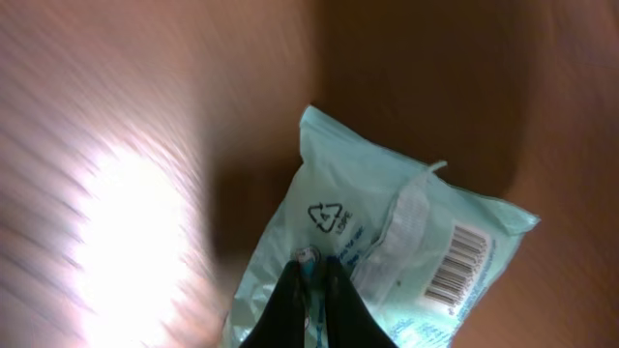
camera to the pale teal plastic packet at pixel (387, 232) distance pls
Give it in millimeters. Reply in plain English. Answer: The camera is separated from the pale teal plastic packet at pixel (387, 232) by 101 millimeters.
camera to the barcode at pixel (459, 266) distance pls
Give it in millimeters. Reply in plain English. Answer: The camera is separated from the barcode at pixel (459, 266) by 107 millimeters.
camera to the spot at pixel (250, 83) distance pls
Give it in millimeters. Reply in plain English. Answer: The camera is separated from the spot at pixel (250, 83) by 93 millimeters.
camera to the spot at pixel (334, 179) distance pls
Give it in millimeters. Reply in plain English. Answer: The camera is separated from the spot at pixel (334, 179) by 100 millimeters.
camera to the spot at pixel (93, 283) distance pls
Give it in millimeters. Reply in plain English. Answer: The camera is separated from the spot at pixel (93, 283) by 99 millimeters.
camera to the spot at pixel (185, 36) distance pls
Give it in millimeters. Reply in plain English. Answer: The camera is separated from the spot at pixel (185, 36) by 87 millimeters.
